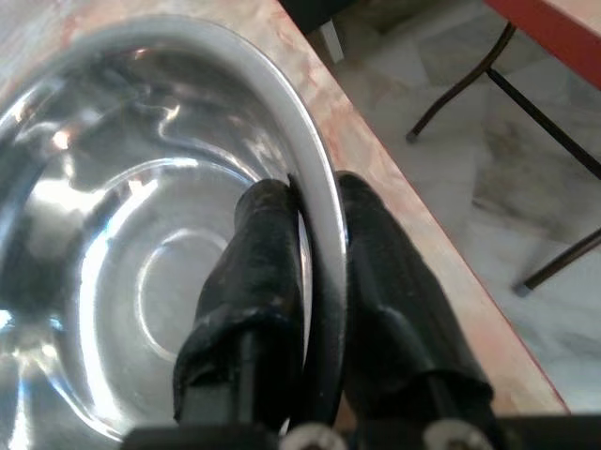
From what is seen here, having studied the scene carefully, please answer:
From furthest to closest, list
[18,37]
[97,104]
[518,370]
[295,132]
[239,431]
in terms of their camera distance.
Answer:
1. [18,37]
2. [97,104]
3. [518,370]
4. [295,132]
5. [239,431]

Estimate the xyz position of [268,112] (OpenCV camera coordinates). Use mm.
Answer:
(-7, -24, 83)

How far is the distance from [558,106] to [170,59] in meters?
0.97

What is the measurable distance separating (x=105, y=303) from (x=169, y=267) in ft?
0.10

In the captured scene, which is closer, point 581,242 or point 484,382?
point 484,382

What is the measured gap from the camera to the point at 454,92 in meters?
0.83

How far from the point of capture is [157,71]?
0.11m

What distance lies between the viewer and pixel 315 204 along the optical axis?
2.78 inches

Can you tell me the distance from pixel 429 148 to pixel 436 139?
0.093 ft

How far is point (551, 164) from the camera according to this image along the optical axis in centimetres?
81.2

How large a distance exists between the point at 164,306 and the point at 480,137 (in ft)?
2.95

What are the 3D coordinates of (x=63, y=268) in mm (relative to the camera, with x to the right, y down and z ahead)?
(-93, 19, 149)

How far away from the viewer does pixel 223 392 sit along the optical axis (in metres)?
0.07

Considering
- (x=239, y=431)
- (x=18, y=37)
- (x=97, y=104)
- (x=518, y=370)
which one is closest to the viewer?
(x=239, y=431)

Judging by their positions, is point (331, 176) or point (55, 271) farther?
point (55, 271)

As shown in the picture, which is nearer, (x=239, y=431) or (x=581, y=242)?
(x=239, y=431)

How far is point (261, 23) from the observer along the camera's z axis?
0.736 ft

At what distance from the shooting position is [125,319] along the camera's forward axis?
5.47 inches

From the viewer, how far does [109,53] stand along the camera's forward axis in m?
0.12

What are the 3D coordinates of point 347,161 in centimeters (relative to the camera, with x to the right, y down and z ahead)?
(1.9, -2.3, 15.0)

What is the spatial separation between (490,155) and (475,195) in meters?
0.10

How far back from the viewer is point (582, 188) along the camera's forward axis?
78.1 cm
